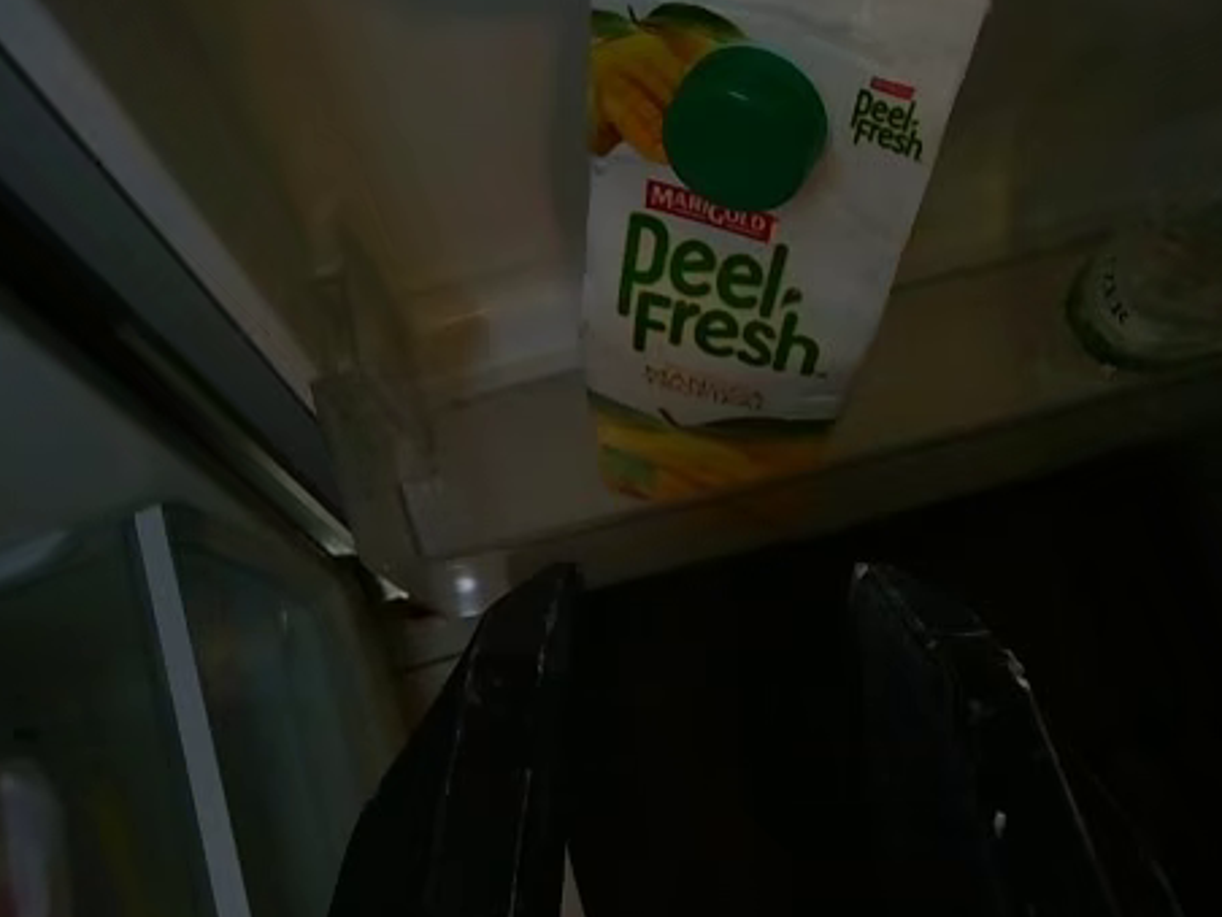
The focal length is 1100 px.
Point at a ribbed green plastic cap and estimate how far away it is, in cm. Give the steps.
Pixel: (747, 125)
Opposite edges: (711, 198), (782, 57)
Apparent size = √((782 − 711)² + (198 − 57)²) = 158 px
Actual size ≈ 2.7 cm
Distance from the camera = focal length × actual size / apparent size = 1100 × 2.7 / 158 = 18.8 cm
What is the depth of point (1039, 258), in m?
0.384
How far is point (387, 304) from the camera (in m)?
0.352
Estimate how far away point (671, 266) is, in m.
0.213
